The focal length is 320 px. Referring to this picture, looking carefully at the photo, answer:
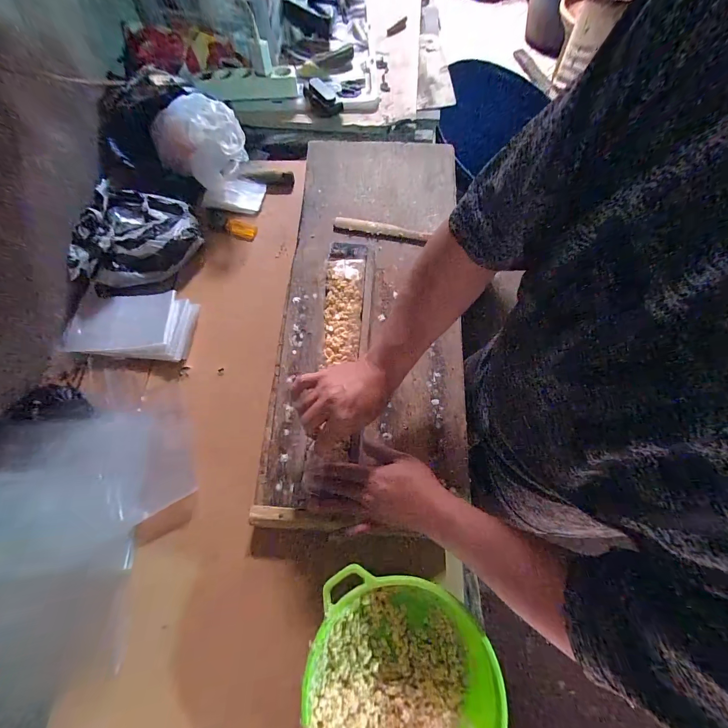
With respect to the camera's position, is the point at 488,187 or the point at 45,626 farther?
the point at 45,626

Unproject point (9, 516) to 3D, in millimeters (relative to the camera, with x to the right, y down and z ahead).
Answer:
(-516, 222, 471)

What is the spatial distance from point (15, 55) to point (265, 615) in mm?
936

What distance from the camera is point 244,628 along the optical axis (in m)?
0.492

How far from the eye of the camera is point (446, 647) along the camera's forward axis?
0.413 m

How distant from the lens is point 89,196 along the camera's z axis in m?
0.625

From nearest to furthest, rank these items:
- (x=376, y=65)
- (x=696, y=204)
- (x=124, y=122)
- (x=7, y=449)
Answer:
(x=696, y=204) → (x=7, y=449) → (x=124, y=122) → (x=376, y=65)

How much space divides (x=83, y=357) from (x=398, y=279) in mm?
578

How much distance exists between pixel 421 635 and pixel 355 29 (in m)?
1.339

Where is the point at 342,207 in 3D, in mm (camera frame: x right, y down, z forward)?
(-43, -311, 641)

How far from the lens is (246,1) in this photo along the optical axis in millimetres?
679

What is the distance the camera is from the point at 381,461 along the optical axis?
0.425 meters

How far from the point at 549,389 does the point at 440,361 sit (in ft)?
0.746

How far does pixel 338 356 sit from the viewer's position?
0.498 metres

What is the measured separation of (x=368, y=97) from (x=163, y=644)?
3.681 feet

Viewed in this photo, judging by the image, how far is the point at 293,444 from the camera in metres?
0.503

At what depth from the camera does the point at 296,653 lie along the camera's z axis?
1.595 feet

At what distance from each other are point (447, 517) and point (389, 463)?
9.3cm

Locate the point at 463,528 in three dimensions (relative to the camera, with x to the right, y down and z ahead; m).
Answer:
(0.111, 0.182, 0.358)

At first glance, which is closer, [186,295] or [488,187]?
[488,187]

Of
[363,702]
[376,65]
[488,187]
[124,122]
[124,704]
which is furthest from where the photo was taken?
[376,65]

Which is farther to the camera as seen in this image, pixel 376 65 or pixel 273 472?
pixel 376 65

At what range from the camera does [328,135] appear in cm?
79.0
